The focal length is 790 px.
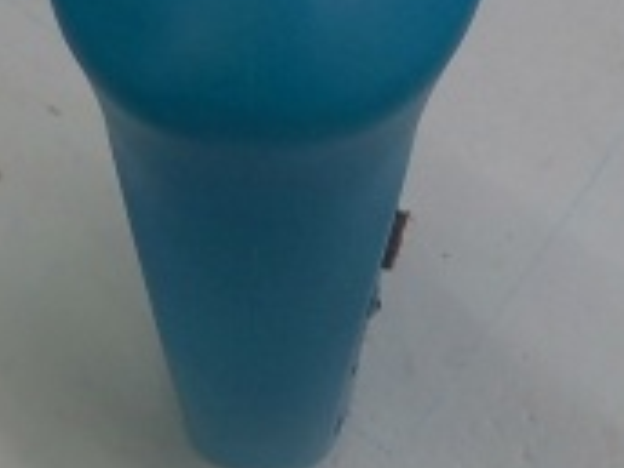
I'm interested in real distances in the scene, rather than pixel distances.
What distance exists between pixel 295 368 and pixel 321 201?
2.10 inches

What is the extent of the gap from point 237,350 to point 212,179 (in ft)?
0.162

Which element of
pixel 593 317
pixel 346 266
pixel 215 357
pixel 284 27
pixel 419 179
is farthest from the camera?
pixel 419 179

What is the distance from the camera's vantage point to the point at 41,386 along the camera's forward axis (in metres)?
0.220

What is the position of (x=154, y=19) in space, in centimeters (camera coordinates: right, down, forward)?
(-1.5, -2.1, 7.5)

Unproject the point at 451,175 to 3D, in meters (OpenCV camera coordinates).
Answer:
(0.044, -0.019, 0.265)

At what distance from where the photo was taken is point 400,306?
24.0cm

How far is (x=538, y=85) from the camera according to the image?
286mm

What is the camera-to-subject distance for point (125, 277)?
0.238 metres

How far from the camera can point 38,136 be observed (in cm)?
26.2

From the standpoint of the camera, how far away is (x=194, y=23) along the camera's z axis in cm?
7.5

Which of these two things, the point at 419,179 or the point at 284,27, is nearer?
the point at 284,27

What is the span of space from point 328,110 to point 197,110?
0.043 ft

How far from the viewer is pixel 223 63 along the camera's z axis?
76 millimetres

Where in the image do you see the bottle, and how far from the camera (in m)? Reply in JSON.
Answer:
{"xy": [270, 139], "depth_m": 0.081}

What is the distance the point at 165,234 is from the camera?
10.5cm

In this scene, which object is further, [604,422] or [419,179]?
[419,179]

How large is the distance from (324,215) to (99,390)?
14.5 centimetres
